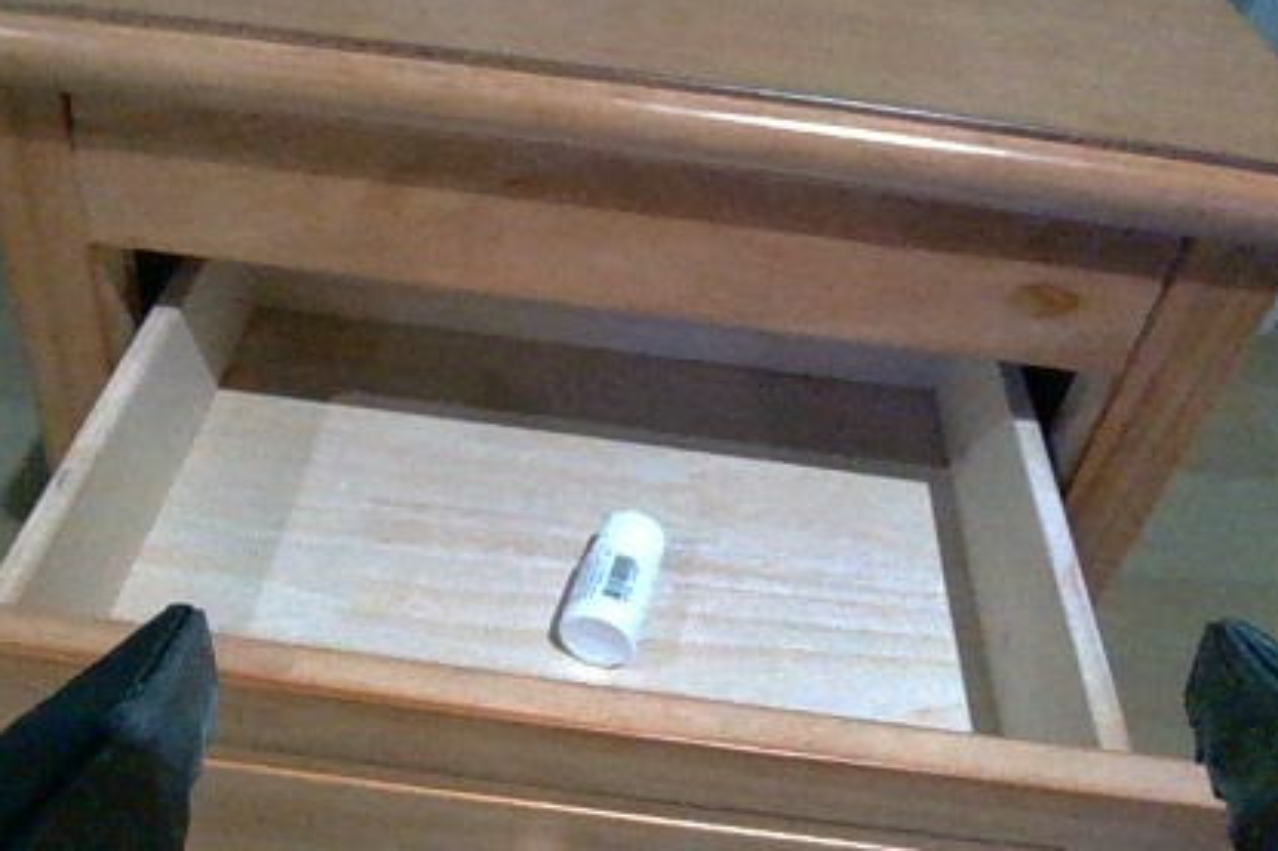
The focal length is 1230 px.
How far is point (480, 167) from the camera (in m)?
0.410
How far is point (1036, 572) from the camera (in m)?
0.434
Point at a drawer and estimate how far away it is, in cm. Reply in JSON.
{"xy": [855, 781], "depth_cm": 31.9}
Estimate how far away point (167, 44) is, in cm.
38.0
